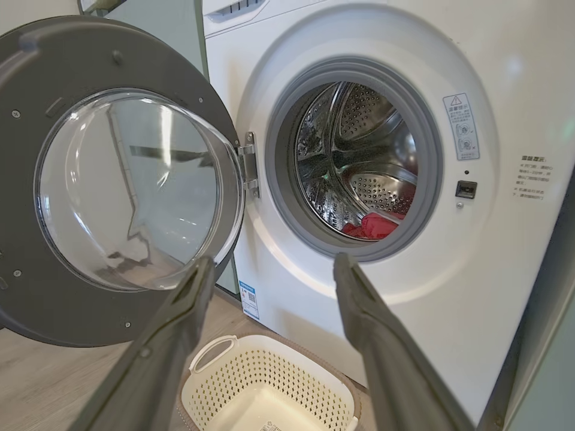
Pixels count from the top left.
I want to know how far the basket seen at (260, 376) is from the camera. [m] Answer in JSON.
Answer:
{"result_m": 0.657}
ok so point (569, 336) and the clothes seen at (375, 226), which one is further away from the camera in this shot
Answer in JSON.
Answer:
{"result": "clothes seen at (375, 226)"}
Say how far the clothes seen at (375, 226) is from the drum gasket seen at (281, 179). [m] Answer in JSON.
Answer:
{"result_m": 0.246}
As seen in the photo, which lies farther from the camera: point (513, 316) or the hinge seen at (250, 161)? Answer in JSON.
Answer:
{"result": "hinge seen at (250, 161)"}
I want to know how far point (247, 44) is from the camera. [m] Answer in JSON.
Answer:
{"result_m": 0.523}
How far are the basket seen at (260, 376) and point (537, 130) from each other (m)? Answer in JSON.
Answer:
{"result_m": 0.657}
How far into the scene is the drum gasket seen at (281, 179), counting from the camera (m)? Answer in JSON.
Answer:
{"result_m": 0.634}
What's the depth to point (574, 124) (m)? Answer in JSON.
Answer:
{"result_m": 0.300}
